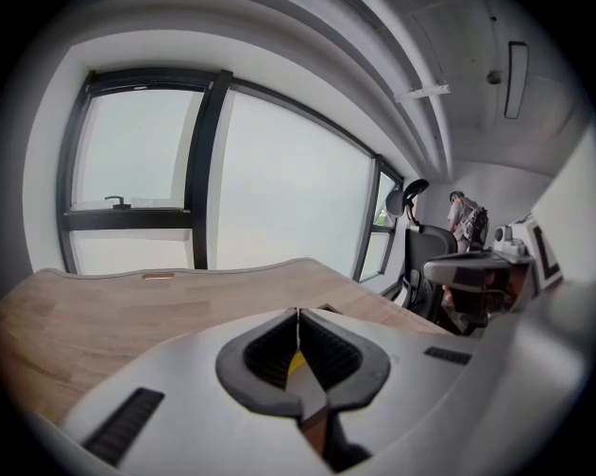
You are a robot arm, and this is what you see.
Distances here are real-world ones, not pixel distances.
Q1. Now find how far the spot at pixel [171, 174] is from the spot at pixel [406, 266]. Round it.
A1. Best guess: 155 cm.

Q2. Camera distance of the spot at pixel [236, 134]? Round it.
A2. Somewhere near 73 cm.

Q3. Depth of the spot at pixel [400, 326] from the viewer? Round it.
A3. The camera is 30 cm from the spot at pixel [400, 326].

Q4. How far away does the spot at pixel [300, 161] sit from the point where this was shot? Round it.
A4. It's about 101 cm away.

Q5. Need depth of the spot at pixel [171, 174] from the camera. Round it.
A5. Close to 59 cm.

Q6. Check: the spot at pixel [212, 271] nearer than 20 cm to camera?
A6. no

